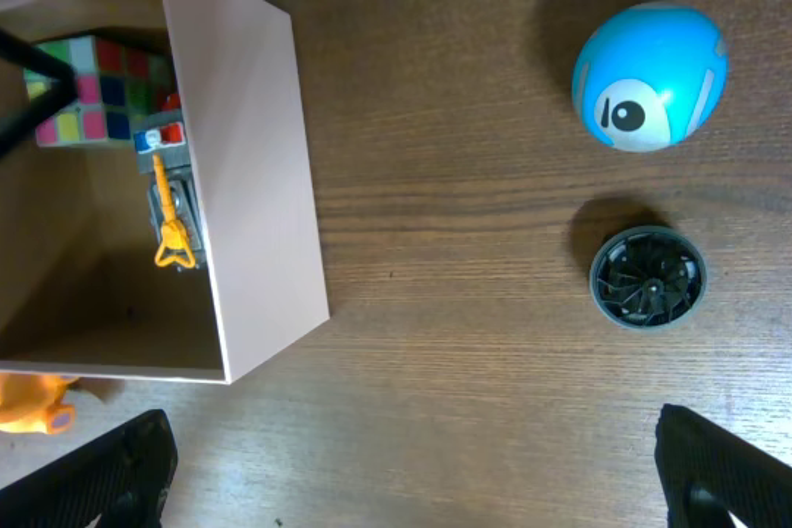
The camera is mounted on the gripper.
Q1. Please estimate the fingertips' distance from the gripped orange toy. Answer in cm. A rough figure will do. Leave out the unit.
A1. 39

